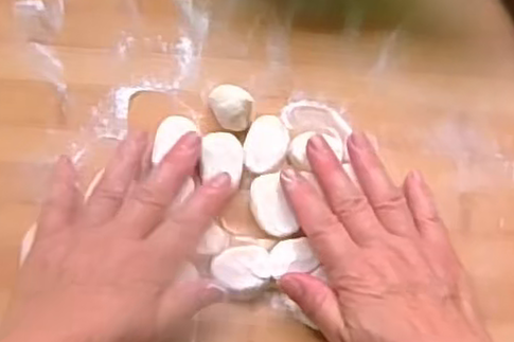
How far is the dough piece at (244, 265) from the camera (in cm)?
44.2
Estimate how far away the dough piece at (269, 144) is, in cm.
45.5
